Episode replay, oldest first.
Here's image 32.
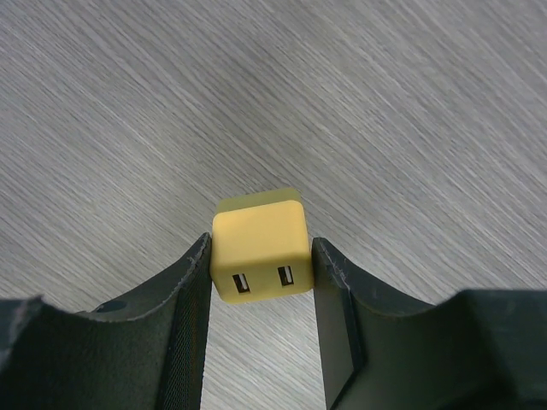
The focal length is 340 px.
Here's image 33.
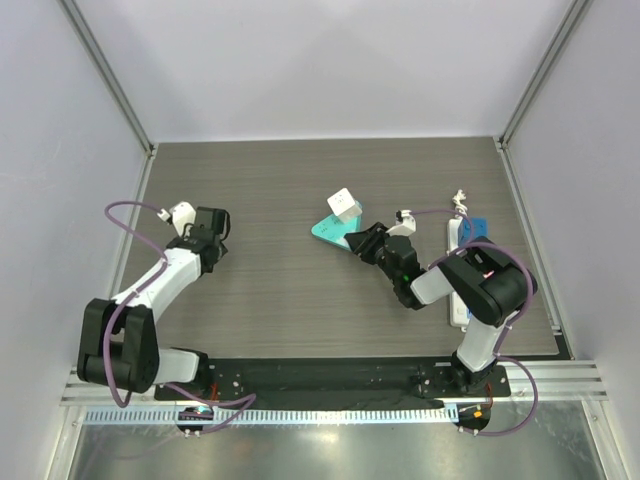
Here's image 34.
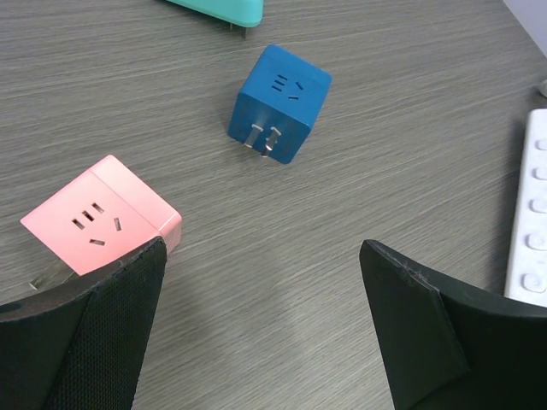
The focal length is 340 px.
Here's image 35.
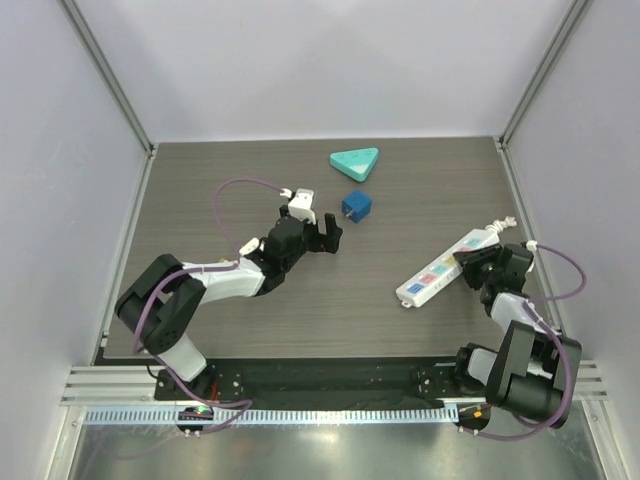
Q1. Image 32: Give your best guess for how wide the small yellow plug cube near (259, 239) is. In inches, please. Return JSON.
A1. {"answer_in": 1.5}

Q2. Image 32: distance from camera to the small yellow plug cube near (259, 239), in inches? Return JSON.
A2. {"answer_in": 5.2}

